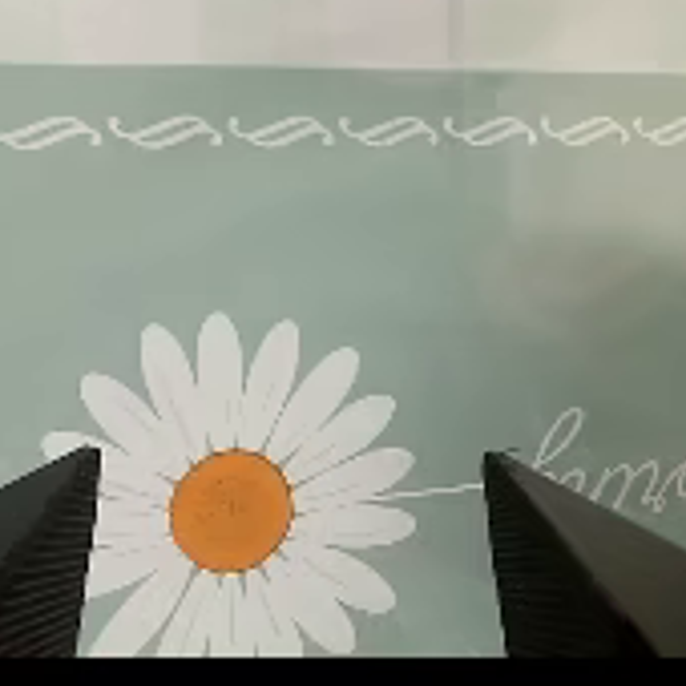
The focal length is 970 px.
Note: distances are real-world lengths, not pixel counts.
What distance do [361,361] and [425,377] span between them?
0.075 feet

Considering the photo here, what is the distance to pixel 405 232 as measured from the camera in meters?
0.31

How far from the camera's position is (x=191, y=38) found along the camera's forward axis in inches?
11.07

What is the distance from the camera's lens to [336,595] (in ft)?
1.01

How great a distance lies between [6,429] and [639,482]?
0.695 feet

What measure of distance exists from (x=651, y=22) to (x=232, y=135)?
0.15 metres

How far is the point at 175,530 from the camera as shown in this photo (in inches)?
11.38

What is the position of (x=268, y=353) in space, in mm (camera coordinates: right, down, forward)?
(-23, 3, 295)

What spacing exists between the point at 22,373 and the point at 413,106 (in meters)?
0.14

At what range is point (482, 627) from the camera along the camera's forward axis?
12.80 inches

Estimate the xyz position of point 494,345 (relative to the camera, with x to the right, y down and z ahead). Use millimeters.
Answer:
(49, 1, 320)

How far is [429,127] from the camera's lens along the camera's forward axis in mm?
308

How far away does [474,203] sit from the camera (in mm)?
315

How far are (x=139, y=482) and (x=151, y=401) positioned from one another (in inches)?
0.95

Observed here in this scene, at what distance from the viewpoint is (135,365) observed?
0.28 m

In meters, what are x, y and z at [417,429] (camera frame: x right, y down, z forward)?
(0.024, 0.028, 0.313)

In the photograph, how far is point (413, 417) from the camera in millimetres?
312

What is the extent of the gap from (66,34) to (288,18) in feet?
0.22
